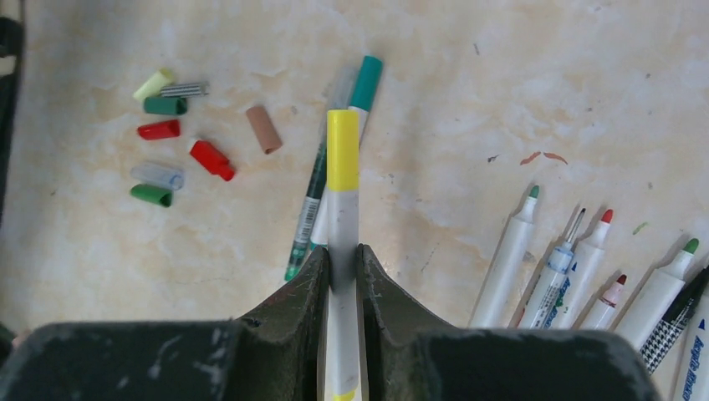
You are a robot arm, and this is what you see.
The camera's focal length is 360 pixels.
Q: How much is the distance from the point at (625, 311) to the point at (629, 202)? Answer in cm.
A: Approx. 5.7 centimeters
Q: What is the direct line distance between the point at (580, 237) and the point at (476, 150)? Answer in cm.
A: Approx. 7.1 centimeters
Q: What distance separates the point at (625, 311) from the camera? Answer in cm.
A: Approx. 18.7 centimeters
